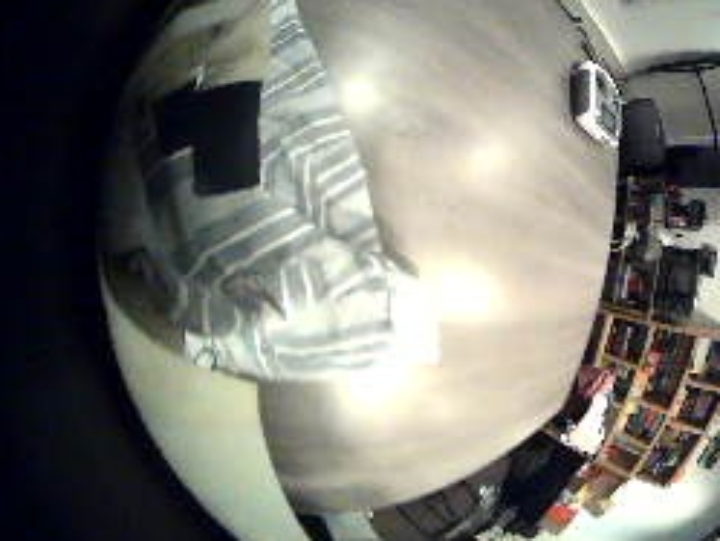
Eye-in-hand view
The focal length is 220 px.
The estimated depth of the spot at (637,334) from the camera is 76.3 centimetres.
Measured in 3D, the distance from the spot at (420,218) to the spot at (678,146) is 169.3 centimetres.
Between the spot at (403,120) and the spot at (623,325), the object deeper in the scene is the spot at (623,325).
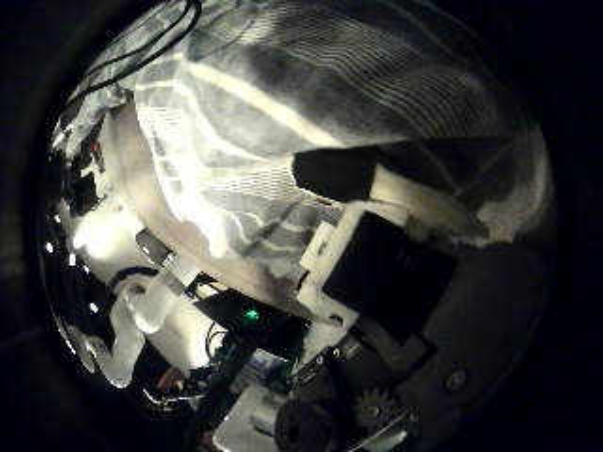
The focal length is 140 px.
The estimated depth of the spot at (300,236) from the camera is 8.3 centimetres.
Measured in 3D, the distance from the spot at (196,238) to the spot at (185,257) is 14.9 centimetres.
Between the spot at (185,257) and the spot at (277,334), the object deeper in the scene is the spot at (277,334).
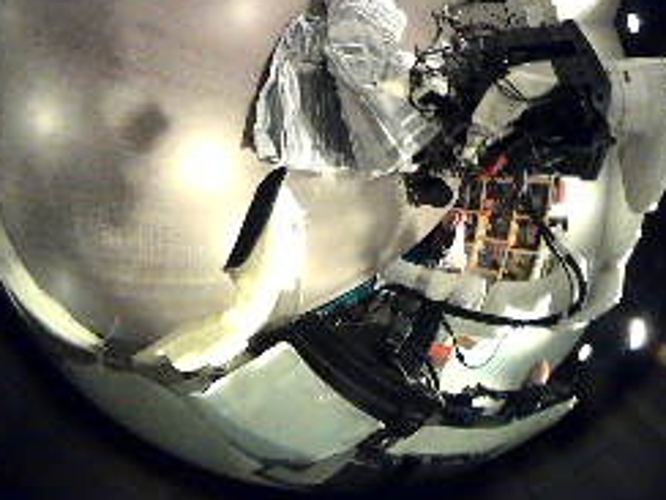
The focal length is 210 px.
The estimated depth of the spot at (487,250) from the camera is 229.1 centimetres.
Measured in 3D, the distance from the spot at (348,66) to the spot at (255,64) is 10.7 centimetres.
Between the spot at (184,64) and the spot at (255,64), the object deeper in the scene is the spot at (255,64).
